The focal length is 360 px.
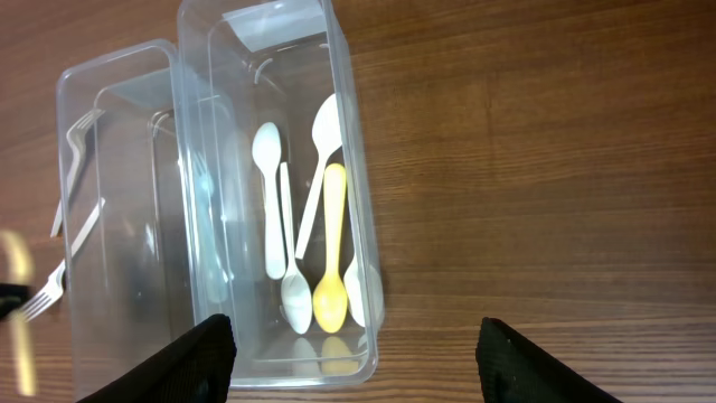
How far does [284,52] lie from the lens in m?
0.385

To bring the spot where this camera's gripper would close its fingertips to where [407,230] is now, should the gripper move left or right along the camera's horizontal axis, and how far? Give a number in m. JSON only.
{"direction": "right", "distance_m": 0.050}

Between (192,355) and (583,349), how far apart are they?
13.07 inches

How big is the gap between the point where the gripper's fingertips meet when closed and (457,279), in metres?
0.254

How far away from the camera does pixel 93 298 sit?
427 mm

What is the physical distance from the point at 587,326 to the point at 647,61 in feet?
0.753

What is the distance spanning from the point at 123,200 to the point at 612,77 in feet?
1.707

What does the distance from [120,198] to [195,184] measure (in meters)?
0.195

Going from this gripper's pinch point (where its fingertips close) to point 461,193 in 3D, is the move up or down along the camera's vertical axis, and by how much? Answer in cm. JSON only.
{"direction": "up", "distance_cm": 4.1}

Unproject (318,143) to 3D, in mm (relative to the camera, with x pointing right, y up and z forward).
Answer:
(-36, 56, 361)

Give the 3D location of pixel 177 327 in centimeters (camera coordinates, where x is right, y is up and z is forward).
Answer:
(-19.4, -13.9, 39.5)

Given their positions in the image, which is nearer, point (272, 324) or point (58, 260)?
point (272, 324)

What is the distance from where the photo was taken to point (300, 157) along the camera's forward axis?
1.220 ft

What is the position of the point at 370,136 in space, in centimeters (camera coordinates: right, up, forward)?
(1.6, 6.3, 35.8)

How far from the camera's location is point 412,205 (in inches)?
13.52

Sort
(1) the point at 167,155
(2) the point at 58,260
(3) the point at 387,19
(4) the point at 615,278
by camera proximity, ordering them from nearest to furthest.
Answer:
(4) the point at 615,278 → (3) the point at 387,19 → (1) the point at 167,155 → (2) the point at 58,260

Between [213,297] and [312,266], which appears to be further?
[312,266]

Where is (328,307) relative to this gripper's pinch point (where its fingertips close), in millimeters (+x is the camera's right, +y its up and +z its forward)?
(-24, -65, 245)

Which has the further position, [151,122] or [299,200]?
[151,122]

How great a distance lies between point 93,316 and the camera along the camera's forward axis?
0.425m

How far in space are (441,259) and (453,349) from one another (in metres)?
0.081

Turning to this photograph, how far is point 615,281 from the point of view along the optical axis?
0.298m

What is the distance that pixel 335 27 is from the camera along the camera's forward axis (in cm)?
31.4

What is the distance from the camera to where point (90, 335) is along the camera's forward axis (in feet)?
1.389

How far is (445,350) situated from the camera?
1.070 feet

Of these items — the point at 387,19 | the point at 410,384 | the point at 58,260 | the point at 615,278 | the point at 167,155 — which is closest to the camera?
the point at 615,278
